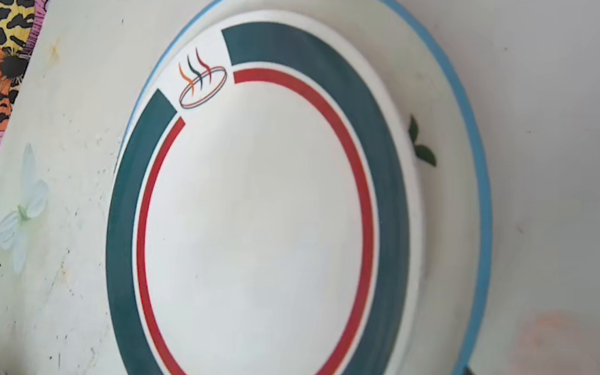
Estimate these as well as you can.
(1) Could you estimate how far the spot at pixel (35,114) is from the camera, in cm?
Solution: 40 cm
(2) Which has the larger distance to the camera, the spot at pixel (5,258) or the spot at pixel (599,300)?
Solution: The spot at pixel (5,258)
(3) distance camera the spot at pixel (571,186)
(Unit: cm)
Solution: 15 cm
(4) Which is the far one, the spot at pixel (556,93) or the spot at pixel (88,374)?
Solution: The spot at pixel (88,374)
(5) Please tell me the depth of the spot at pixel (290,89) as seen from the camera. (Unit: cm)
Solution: 20 cm
